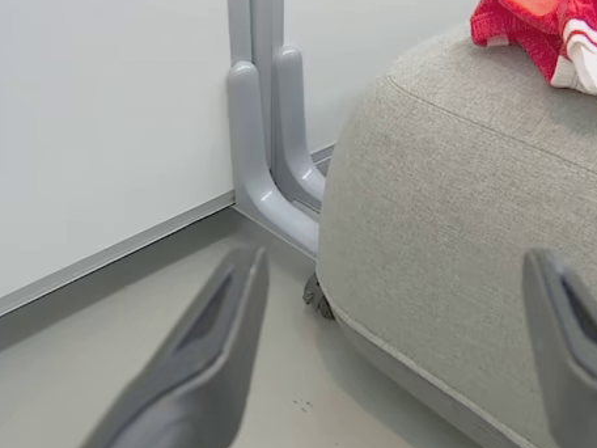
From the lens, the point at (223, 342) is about 8.6 cm away.
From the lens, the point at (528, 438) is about 45.4 cm away.
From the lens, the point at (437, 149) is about 43.9 cm away.
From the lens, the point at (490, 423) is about 47.9 cm away.
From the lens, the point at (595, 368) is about 7.5 cm away.
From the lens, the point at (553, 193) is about 38.6 cm away.
